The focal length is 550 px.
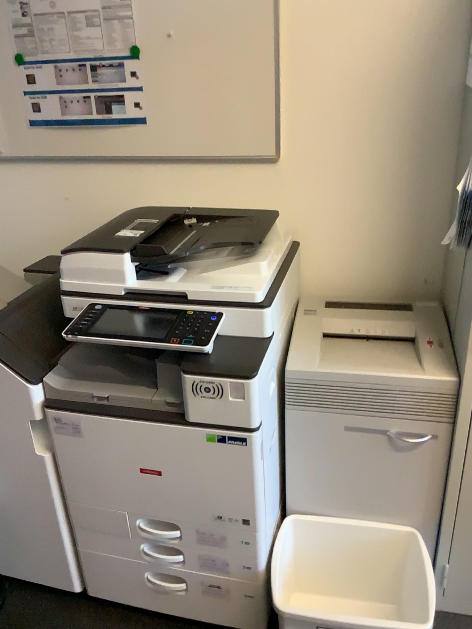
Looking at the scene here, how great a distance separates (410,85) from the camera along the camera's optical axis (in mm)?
1549

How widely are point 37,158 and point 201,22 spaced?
2.37ft

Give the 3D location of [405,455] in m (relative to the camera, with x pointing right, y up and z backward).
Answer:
(0.46, -0.39, -1.52)

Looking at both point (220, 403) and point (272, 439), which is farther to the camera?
point (272, 439)

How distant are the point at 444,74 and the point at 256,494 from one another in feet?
4.11

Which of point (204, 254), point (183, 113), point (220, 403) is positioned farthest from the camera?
point (183, 113)

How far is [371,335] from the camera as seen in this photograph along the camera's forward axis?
62.5 inches

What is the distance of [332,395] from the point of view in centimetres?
149

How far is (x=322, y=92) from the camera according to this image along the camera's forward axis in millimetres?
1604

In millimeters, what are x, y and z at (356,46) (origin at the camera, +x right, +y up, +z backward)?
(334, 749, -1535)

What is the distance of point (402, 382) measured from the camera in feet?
4.64

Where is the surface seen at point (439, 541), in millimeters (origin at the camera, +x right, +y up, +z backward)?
(585, -652, -1602)

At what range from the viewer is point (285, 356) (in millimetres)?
1532

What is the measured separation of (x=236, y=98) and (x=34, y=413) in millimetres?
1075

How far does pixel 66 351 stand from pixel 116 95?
2.65 ft

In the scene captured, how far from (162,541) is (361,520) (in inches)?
22.8

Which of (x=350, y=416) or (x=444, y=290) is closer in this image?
(x=350, y=416)

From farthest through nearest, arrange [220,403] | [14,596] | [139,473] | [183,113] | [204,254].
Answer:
[14,596]
[183,113]
[204,254]
[139,473]
[220,403]

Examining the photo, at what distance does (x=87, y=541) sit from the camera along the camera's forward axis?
1.66 meters

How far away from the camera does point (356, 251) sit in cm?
180

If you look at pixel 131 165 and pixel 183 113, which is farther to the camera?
pixel 131 165

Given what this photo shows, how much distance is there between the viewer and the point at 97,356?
1.54 metres

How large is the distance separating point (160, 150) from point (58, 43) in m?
0.44
